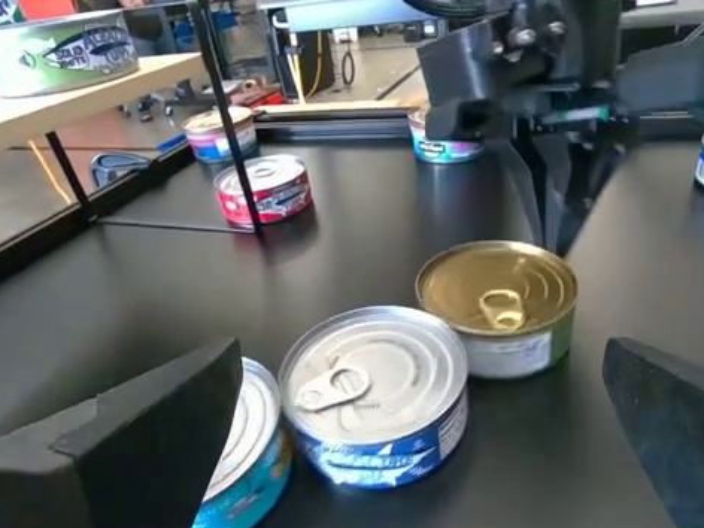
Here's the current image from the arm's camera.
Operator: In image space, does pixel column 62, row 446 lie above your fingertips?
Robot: No.
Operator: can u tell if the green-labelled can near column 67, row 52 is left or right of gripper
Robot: Left.
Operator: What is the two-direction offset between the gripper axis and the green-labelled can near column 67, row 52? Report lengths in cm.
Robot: Left by 18.8 cm / up by 8.0 cm.
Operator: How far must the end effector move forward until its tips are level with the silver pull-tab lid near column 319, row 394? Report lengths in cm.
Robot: About 8.4 cm.
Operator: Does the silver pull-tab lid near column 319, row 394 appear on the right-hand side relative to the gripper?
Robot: No.
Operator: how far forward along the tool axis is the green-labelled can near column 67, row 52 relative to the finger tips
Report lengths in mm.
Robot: About 199 mm.
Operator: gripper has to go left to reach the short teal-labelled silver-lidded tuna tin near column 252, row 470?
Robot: Yes.
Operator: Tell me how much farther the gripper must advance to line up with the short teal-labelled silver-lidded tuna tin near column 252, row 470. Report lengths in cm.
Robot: About 5.0 cm.
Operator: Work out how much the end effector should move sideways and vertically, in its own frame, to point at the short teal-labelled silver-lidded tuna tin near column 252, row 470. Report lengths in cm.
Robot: Left by 6.0 cm / down by 7.8 cm.
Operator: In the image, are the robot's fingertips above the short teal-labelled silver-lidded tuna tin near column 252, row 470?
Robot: Yes.
